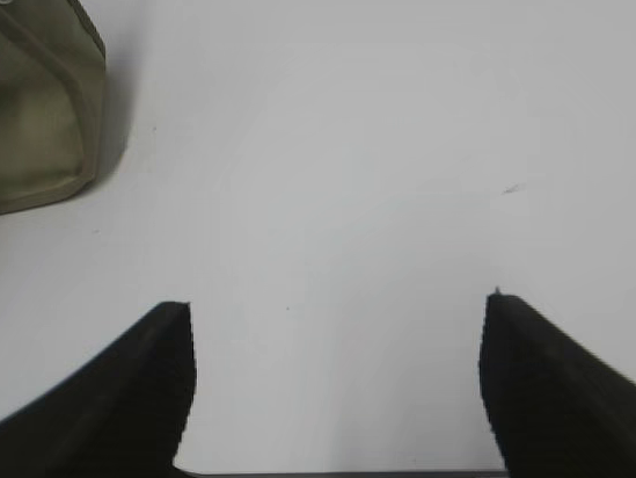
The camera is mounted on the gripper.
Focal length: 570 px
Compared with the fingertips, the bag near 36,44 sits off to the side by 0.177 metres to the left.
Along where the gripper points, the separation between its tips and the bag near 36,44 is 0.265 metres.
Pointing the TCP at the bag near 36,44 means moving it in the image up.
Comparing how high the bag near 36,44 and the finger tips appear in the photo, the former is higher.
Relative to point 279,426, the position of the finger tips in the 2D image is higher.
